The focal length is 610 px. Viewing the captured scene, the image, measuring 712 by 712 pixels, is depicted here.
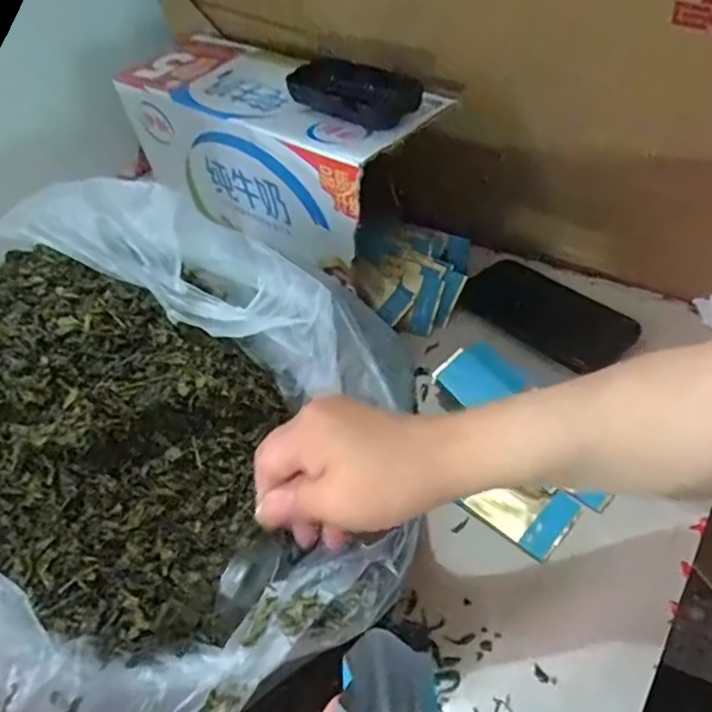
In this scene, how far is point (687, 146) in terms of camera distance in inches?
17.44

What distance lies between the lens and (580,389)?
0.296 meters

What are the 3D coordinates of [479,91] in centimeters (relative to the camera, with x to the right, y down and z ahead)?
(10.4, -22.3, 51.7)

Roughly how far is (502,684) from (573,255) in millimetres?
399

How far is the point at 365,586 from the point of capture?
333 mm

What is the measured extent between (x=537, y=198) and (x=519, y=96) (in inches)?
4.11

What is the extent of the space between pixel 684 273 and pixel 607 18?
25.4 cm

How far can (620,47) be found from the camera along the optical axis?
40.2cm

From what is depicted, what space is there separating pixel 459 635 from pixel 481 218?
39.9 centimetres

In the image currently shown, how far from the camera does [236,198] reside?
0.606m

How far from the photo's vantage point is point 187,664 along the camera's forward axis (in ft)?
1.037

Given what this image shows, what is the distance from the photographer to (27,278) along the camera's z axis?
39.8cm

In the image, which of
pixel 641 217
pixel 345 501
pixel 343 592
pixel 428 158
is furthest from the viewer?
pixel 428 158

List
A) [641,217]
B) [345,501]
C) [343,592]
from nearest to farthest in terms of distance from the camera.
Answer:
[345,501] < [343,592] < [641,217]

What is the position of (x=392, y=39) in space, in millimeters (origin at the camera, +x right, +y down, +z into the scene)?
(31, -266, 515)

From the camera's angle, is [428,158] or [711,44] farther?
[428,158]

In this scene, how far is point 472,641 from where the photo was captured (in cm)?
39.4

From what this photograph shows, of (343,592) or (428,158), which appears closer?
(343,592)

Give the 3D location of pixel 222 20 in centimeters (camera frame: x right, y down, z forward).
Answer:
(-13.8, -34.7, 63.5)

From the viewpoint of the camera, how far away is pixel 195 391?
388 mm

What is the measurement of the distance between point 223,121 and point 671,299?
1.452ft

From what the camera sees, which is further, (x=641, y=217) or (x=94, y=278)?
(x=641, y=217)

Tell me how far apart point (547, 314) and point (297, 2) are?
14.27 inches
